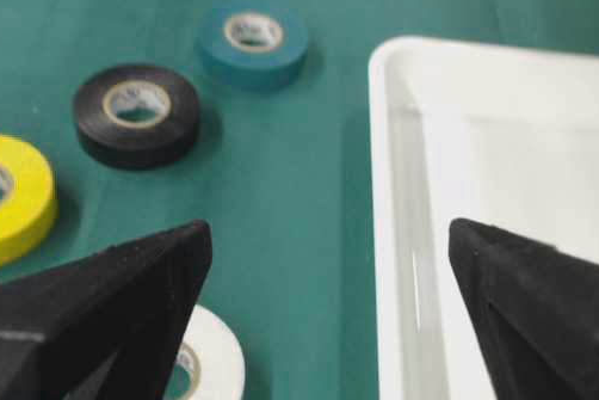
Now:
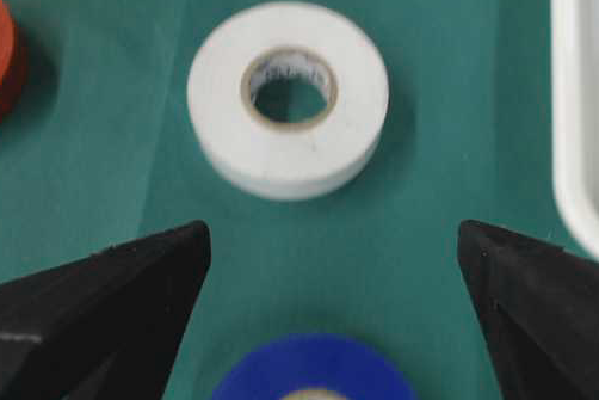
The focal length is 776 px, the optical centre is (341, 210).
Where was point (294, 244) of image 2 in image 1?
out of view
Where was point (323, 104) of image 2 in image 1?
[189, 385]
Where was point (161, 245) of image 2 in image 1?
on the gripper
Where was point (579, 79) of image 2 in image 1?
[398, 356]
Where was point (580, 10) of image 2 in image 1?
[397, 300]
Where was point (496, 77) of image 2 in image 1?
[340, 355]
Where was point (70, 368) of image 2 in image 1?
on the gripper
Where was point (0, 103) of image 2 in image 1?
out of view
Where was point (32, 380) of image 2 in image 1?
on the gripper
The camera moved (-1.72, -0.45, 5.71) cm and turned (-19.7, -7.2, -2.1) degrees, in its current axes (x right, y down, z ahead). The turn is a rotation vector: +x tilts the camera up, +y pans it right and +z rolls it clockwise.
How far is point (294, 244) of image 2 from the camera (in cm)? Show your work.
Same point in image 1: out of view, so can't triangulate
Estimated depth ≈ 29.1 cm
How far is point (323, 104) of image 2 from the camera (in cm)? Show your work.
Same point in image 1: (189, 385)
Lens distortion: small
Corrected for the turn = (189, 385) rotated by (19.7, 7.2, 2.1) degrees = (290, 110)
Shift in x = 290 - 323 = -33 px
Pixels from centre = 290 - 341 = -51 px
Depth = (focal length * move right - pixels from centre * move ahead) / shift = (776 * (-1.72) - (-51) * 5.71) / (-33) = (-1334.72 - (-291.21)) / (-33) = -1043.51 / (-33) = 31.6 cm
